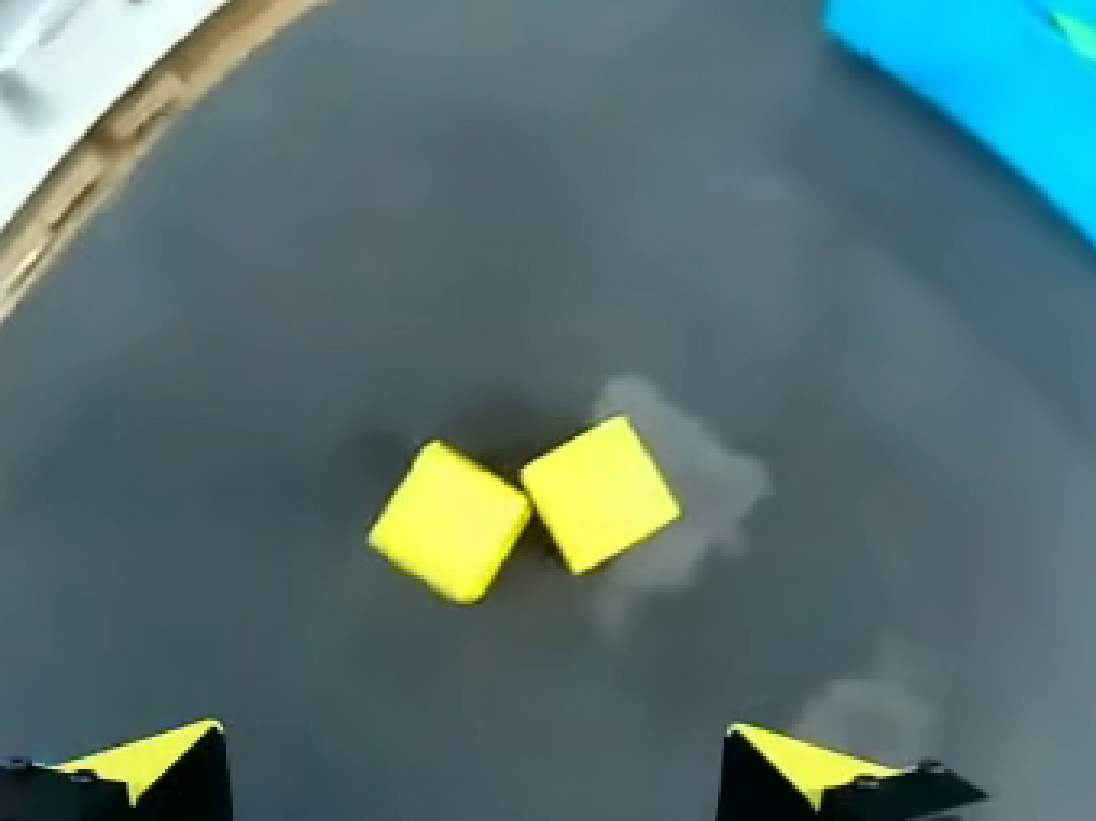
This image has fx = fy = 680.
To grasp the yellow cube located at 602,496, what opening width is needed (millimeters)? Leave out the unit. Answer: 31
